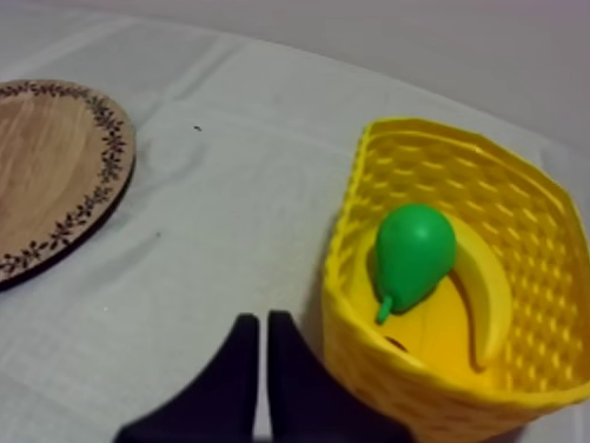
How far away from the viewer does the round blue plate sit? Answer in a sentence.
This photo doesn't show any round blue plate.
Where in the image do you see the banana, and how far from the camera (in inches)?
<486, 301>, 12.7in
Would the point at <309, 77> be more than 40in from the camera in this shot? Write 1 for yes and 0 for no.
0
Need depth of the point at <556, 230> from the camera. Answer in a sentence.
Relative to the camera, the point at <556, 230> sits at a depth of 12.5in.
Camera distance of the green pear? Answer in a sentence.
Relative to the camera, the green pear sits at a depth of 12.2in.
